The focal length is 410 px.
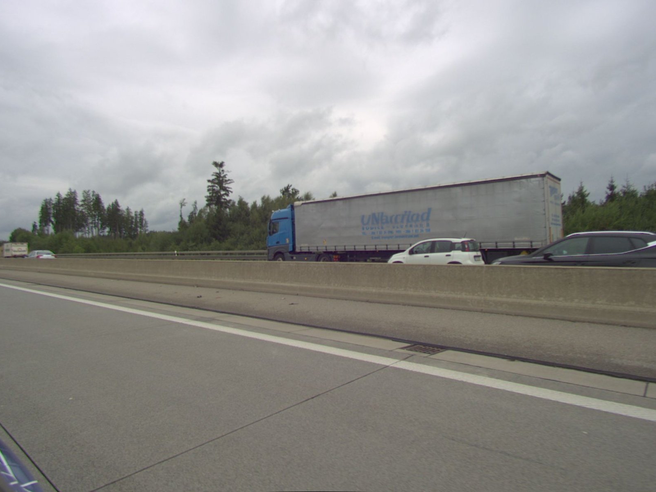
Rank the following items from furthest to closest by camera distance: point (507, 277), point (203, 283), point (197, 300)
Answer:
point (203, 283) → point (197, 300) → point (507, 277)

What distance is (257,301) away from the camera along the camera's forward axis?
10.8 meters

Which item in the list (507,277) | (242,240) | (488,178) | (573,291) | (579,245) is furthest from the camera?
(242,240)

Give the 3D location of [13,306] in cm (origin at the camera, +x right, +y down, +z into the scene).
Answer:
(-892, 166, 1144)

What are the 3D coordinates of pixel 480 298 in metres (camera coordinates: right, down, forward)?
(2.96, 0.99, 8.01)

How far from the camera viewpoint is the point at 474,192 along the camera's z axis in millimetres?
17603

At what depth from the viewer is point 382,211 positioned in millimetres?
20569

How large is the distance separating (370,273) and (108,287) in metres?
12.1

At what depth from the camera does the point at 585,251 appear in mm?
15350

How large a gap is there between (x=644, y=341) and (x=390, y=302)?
4.59 metres

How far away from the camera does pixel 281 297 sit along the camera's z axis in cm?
1109

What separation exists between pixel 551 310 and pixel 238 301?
743 centimetres

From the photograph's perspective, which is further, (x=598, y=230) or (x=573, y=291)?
(x=598, y=230)

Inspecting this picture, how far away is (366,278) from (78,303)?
8656 mm

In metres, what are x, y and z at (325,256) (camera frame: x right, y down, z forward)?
(-0.14, 0.56, 22.90)

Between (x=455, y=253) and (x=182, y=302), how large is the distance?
924 cm

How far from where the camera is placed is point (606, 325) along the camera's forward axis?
6.51 meters

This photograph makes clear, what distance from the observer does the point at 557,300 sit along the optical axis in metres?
7.17

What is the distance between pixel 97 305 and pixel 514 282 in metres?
10.6

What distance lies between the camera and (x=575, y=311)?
693cm

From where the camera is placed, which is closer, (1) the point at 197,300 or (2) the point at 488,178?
(1) the point at 197,300

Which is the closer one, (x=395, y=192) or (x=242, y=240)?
(x=395, y=192)

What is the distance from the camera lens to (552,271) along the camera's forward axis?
7284 millimetres
